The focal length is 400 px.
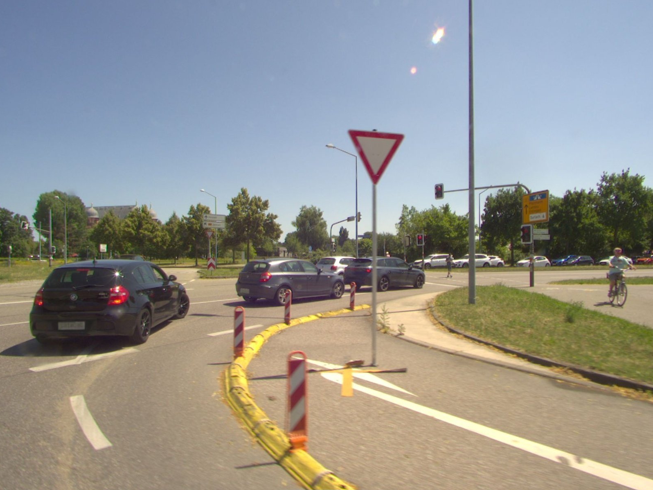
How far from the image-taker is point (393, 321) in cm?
942

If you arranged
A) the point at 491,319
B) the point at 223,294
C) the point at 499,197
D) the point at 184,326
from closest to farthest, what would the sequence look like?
the point at 184,326, the point at 491,319, the point at 223,294, the point at 499,197

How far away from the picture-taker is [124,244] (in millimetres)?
73251

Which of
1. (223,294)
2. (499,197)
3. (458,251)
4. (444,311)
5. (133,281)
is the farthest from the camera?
(458,251)

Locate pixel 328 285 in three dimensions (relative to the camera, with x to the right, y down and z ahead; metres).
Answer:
(0.05, 1.34, 13.79)

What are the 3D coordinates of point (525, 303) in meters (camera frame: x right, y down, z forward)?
(6.34, 1.80, 12.94)

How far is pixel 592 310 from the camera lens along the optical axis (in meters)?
12.1

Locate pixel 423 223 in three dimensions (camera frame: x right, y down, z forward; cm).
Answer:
(1286, -270, 5366)

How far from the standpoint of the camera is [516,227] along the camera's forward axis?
5342 cm

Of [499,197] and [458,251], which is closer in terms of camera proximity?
[499,197]

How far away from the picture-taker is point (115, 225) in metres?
70.3

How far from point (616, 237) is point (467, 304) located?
213 ft

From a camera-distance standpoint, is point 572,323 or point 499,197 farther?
point 499,197

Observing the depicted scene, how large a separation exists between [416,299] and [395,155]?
8731 millimetres

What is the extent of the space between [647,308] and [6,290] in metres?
22.0

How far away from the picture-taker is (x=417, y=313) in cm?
1052

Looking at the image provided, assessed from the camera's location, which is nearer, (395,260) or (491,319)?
(491,319)

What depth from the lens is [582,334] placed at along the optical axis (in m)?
7.91

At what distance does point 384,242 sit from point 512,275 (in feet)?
66.7

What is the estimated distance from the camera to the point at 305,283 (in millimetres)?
12895

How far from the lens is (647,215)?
59967 mm

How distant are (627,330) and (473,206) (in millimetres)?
4915

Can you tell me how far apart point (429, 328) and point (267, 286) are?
5185mm
